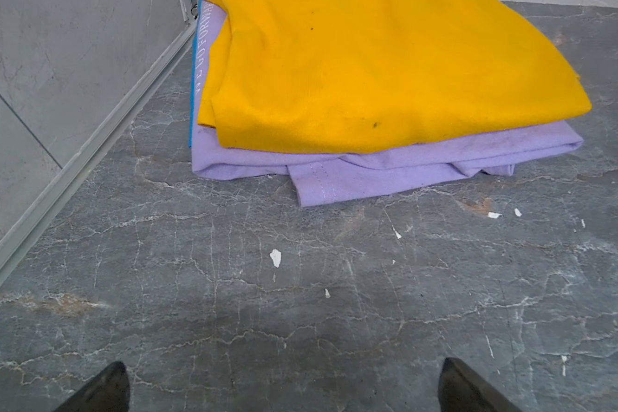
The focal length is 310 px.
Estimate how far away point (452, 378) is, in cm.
9.1
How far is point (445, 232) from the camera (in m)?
0.180
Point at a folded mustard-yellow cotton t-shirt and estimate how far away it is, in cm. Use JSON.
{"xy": [369, 48], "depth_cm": 17.6}
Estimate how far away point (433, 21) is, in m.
0.188
